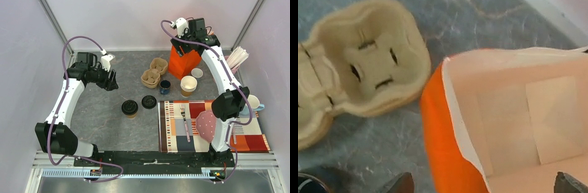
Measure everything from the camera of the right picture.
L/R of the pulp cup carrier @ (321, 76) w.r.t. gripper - Left.
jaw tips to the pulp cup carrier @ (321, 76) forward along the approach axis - 6 in.
